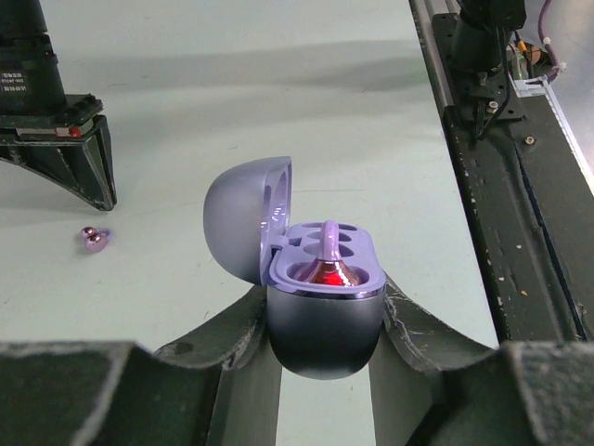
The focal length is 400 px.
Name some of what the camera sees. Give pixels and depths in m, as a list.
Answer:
- black base rail (494, 186): 0.384 m
- purple charging case (325, 321): 0.080 m
- case lid (247, 218): 0.091 m

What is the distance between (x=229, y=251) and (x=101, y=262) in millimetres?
343

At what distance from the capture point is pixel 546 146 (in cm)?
40.1

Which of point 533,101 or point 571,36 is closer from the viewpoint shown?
point 533,101

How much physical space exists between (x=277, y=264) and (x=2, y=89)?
35.3 cm

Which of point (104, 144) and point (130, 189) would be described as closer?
point (104, 144)

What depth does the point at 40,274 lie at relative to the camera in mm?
390

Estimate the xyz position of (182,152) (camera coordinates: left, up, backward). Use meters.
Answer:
(0.124, 0.077, -0.451)

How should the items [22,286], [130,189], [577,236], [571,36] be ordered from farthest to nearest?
[571,36] > [130,189] > [22,286] > [577,236]

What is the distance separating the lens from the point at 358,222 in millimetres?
383

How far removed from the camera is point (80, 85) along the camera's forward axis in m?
0.527

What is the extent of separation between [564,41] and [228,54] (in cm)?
43.9

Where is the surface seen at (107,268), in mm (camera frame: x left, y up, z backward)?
(174, -43, -386)

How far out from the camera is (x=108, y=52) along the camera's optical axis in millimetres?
557

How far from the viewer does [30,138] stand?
348mm

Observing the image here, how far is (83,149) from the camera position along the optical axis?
1.175 feet

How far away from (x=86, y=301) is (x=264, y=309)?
33.4 cm

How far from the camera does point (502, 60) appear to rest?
425mm
